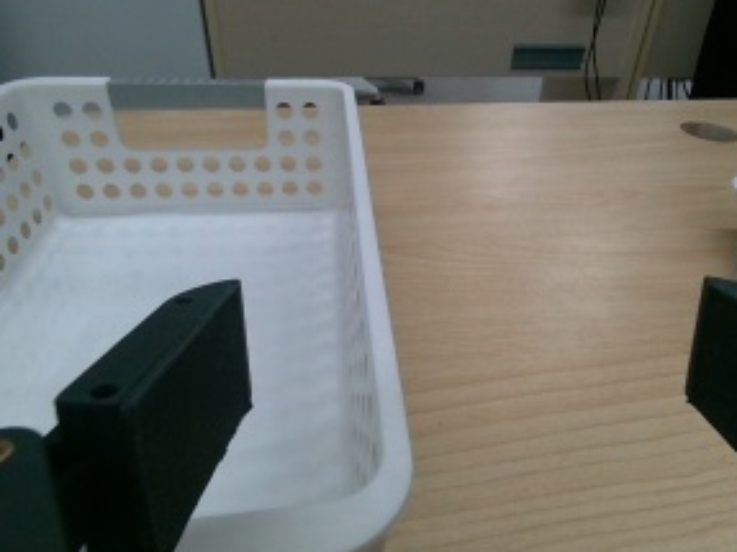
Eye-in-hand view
<question>From this vantage point, how far off is the spot at (448, 471)? Use inches. No need to be exact. Don't use digits.</question>
<answer>Eight inches.</answer>
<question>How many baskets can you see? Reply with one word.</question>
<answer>One</answer>
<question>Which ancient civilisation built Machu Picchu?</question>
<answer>Machu Picchu was built by the Inca civilisation.</answer>
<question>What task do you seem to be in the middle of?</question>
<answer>Possibly moving items to or from a container</answer>
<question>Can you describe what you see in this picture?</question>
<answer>A white plastic basket with round holes and a grey handle sits on a light wood-grain table, with my two dark gripper fingers in the foreground.</answer>
<question>How far away from the viewer does the spot at (86, 247) sit? Use inches. No need to be exact. Don't use digits.</question>
<answer>Twelve inches.</answer>
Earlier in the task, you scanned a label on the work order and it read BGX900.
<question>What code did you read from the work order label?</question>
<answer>The work order label read BGX900.</answer>
<question>distance from camera to the spot at (227, 88)? Use inches. No need to be exact. Don't use digits.</question>
<answer>Twelve inches.</answer>
<question>Tell me the distance between the camera and the white perforated basket near (371, 353). Use inches. No need to be exact. Don't use digits.</question>
<answer>Five inches.</answer>
